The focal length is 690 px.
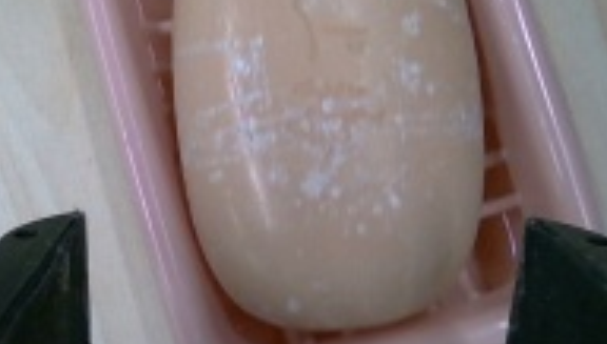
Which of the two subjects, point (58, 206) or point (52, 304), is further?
point (58, 206)

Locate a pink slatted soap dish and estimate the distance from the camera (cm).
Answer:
(526, 99), 14.2 cm

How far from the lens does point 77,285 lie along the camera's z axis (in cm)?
8.2

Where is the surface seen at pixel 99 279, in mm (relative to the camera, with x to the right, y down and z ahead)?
(-50, 26, 162)

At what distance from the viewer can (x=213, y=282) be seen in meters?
0.134

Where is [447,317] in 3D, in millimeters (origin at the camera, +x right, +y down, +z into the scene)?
(27, 28, 136)

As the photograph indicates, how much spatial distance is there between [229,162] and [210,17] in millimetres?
28

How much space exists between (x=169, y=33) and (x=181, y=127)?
0.024 m

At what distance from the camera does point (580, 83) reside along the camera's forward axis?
176 mm

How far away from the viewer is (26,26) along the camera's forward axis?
171 mm

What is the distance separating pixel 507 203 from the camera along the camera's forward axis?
0.150 m

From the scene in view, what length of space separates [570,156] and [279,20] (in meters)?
0.062

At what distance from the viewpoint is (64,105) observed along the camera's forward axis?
16.8 centimetres

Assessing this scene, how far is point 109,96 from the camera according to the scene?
5.41 inches

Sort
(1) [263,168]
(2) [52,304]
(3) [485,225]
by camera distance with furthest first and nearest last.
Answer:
1. (3) [485,225]
2. (1) [263,168]
3. (2) [52,304]

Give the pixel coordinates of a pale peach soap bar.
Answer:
[330, 99]

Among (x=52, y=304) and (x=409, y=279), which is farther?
(x=409, y=279)

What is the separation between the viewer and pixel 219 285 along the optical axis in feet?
0.441

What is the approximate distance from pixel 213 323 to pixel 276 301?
0.014 m
